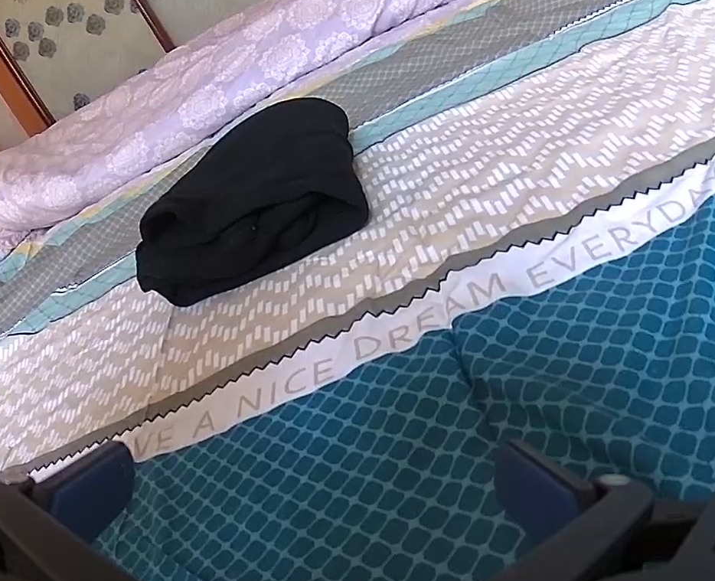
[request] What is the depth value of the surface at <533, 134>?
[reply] about 43.5 centimeters
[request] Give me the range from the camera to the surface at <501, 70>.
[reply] about 58.7 centimeters
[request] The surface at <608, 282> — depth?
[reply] about 27.1 centimeters
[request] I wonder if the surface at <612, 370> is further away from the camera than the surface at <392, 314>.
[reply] nope
